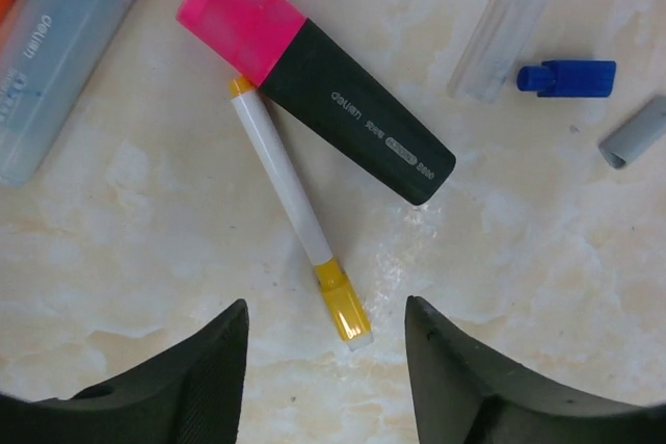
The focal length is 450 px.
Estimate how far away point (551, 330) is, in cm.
21.0
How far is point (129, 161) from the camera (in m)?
0.161
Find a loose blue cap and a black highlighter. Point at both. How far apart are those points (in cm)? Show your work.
Loose blue cap: at (566, 78), depth ≈ 16.1 cm
Black highlighter: at (371, 119), depth ≈ 15.4 cm
Difference across the image ≈ 7.4 cm
Depth difference = 16.1 - 15.4 = 0.7 cm
Total distance = √(difference across the image² + depth difference²) = √(7.4² + 0.7²) = 7.4 cm
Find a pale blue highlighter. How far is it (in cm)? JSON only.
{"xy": [40, 78], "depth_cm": 13.7}
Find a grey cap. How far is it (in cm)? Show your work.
Pixel: (644, 129)
Edges: (631, 116), (653, 142)
Size in pixels = √((653 - 631)² + (142 - 116)²) = 34 px
Real size ≈ 1.4 cm
Depth = focal length · real size / size in pixels = 450 · 1.4 / 34 = 18.5 cm
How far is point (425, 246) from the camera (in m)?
0.187
